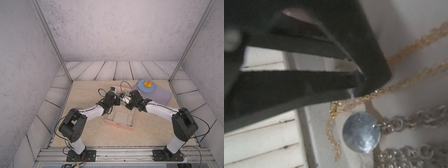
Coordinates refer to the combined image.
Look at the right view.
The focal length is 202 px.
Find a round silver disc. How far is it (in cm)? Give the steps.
Pixel: (361, 133)
Edges: (345, 121), (378, 143)
Size in pixels = sqrt((378 - 345)^2 + (143 - 121)^2) = 40 px
Real size ≈ 1.8 cm
Distance = focal length * real size / size in pixels = 202 * 1.8 / 40 = 9.1 cm
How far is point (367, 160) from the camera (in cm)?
10.0
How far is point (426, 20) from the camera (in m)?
0.083
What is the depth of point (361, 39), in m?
0.059
